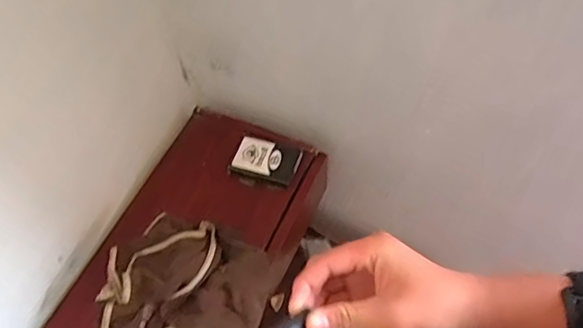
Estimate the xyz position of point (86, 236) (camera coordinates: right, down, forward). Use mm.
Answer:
(-264, 94, 677)

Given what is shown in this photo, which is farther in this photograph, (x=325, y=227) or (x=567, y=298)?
(x=325, y=227)

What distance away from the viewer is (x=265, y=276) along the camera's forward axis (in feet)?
2.046

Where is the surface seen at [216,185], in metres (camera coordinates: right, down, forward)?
(-0.104, 0.030, 0.728)

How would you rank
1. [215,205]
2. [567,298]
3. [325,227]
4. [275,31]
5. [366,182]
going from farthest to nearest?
[325,227] → [366,182] → [215,205] → [275,31] → [567,298]

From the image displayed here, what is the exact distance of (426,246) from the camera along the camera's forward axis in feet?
2.874

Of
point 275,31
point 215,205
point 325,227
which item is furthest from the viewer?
point 325,227

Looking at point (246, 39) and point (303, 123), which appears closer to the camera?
point (246, 39)

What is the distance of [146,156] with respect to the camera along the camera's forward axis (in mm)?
719

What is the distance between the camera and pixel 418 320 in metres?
0.353

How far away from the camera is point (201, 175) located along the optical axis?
2.392 ft

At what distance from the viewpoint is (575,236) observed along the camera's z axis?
0.722 meters

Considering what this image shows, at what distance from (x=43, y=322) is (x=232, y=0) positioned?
45.4cm

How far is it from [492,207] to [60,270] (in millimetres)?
593

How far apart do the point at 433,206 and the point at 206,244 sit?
37.6 centimetres

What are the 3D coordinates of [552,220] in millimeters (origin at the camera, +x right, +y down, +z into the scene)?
(372, 81, 722)

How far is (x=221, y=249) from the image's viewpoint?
2.035ft

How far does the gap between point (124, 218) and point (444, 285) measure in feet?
1.564

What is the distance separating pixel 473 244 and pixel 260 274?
1.271 feet

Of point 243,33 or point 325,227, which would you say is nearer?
point 243,33

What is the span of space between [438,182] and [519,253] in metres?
0.183

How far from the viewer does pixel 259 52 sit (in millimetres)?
688

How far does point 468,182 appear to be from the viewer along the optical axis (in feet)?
2.414
